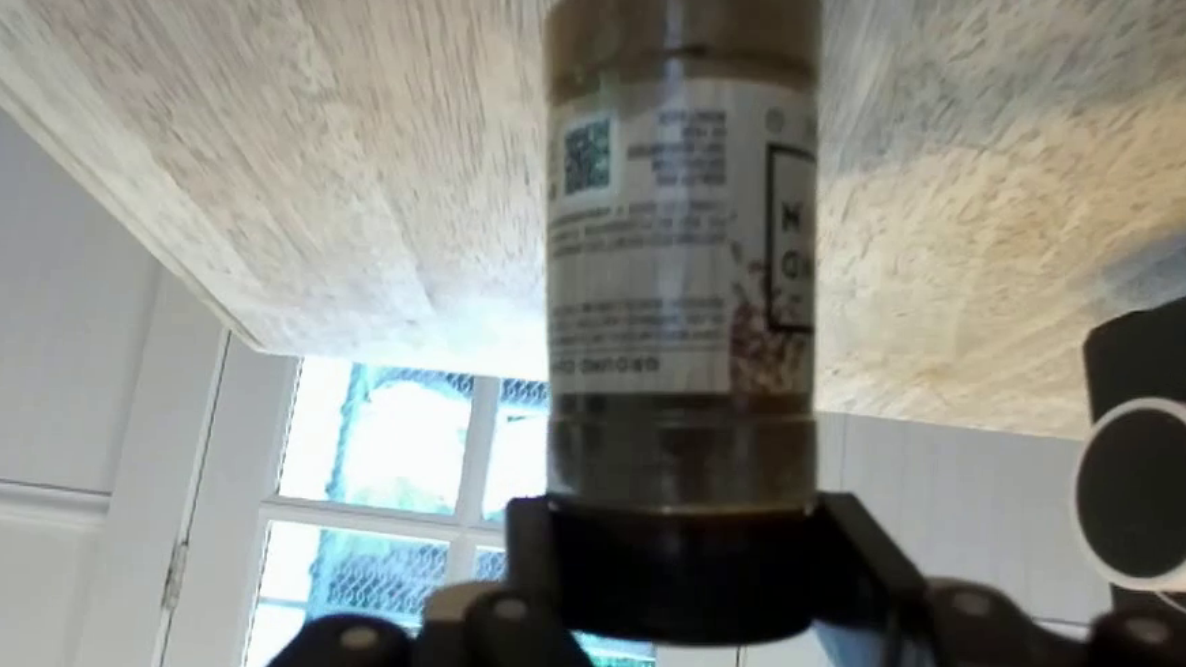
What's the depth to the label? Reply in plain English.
I'd say 5.7 inches.
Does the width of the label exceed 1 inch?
yes
